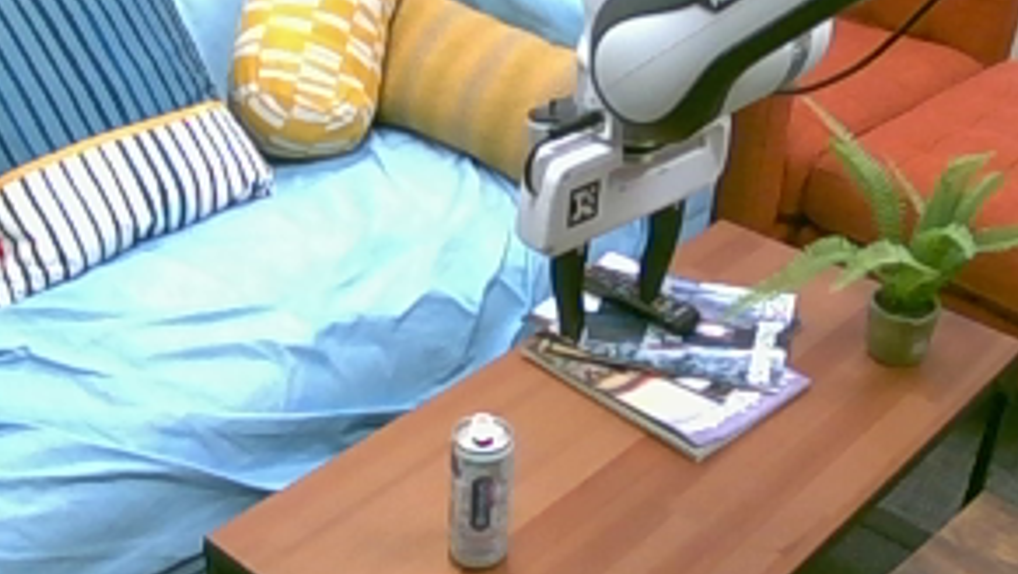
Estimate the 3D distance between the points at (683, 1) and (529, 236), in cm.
24.1
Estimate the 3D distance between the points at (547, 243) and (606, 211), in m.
0.060
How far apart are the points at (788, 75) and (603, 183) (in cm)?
16.8
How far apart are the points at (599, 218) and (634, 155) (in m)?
0.053
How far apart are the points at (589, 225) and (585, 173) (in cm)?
4.6
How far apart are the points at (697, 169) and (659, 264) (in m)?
0.084
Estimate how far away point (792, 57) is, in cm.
88.6
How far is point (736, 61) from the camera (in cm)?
80.5
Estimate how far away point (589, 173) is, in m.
0.994
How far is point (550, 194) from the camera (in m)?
0.978
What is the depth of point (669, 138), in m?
0.859
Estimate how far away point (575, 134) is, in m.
0.984
